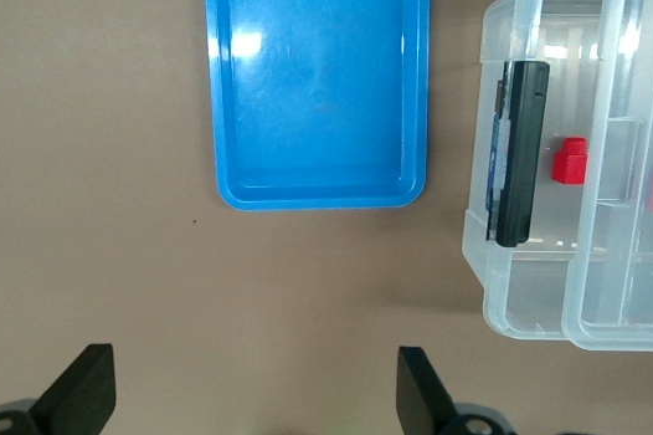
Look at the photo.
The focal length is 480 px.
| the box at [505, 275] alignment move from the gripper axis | Right: 23.4 centimeters / down: 5.0 centimeters. |
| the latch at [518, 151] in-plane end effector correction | Right: 23.0 centimeters / up: 7.6 centimeters. |
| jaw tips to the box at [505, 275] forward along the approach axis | 32.0 centimeters. |
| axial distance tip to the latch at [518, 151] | 29.8 centimeters. |
